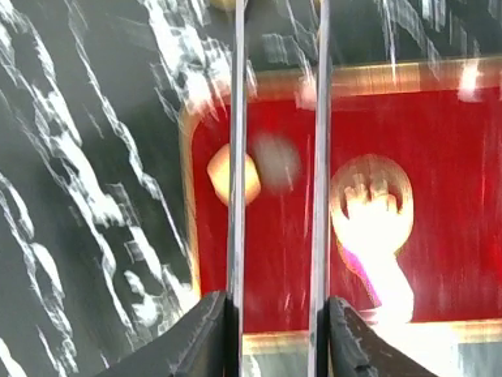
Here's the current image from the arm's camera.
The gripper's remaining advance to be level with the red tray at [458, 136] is 0.19 m.
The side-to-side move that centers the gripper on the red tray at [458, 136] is 0.12 m right.
